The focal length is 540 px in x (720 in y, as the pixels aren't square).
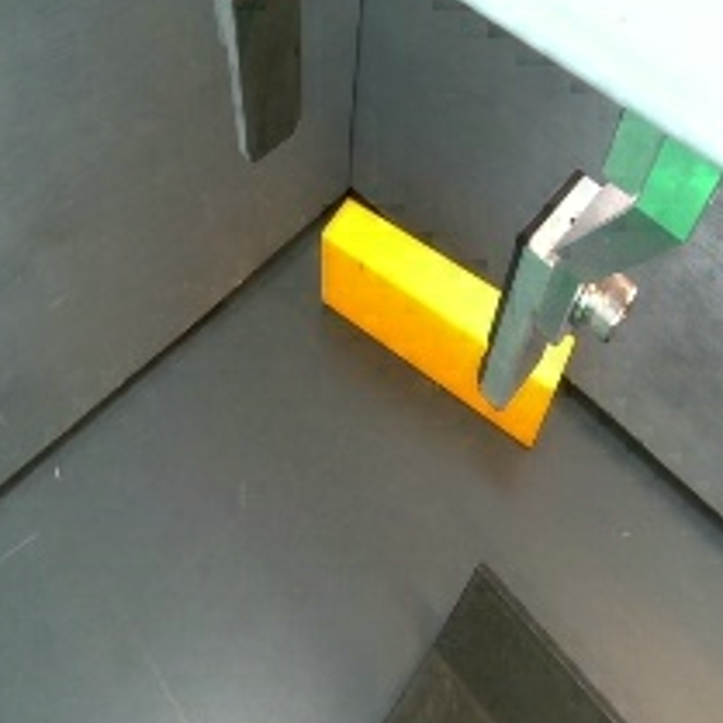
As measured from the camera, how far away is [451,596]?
0.930 feet

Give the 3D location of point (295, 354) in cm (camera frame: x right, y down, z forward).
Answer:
(-4.2, -0.3, 34.8)

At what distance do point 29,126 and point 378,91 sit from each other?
0.754ft

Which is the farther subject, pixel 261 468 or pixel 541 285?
pixel 261 468

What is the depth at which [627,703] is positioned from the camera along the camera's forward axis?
264 millimetres

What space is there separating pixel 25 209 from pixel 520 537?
0.995ft

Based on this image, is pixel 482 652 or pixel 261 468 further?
pixel 261 468

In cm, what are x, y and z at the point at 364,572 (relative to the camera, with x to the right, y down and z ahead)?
(0.2, 8.3, 28.7)

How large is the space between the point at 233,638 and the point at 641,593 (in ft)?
0.694

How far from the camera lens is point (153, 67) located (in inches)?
12.58

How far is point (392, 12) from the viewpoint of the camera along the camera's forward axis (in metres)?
0.388

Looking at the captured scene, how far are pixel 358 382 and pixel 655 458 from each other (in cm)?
17.9

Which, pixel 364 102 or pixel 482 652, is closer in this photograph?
pixel 482 652

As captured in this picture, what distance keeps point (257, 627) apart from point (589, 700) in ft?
0.502

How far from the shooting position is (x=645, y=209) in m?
0.098

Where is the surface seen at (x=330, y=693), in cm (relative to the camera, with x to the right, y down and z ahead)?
(-1.5, 11.9, 26.0)

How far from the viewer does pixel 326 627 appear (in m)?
0.273

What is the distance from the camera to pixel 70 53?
0.294 m

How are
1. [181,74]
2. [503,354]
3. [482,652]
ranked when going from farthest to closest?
[181,74] → [482,652] → [503,354]

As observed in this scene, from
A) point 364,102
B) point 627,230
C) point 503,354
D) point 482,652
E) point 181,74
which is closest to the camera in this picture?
point 627,230

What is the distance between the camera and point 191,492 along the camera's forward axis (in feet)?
0.991

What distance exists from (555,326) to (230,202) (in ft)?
0.900

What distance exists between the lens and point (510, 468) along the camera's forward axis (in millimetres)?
318
